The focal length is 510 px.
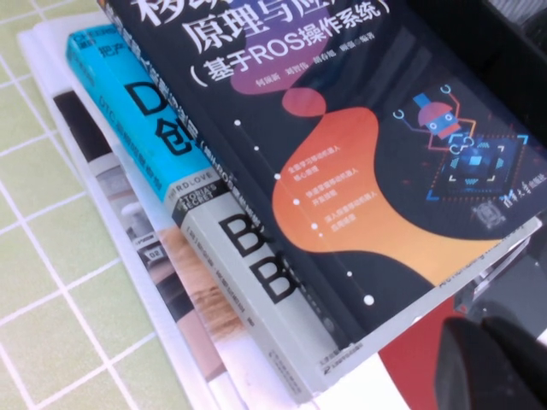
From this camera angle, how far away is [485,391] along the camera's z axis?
83mm

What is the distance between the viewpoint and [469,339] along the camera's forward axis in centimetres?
10.0

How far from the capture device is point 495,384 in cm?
8.5

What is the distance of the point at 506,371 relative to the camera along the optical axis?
88 millimetres

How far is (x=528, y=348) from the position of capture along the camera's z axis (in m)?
0.097

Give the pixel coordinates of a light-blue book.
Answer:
[129, 95]

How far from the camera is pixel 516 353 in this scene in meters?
0.095

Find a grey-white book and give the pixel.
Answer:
[249,266]
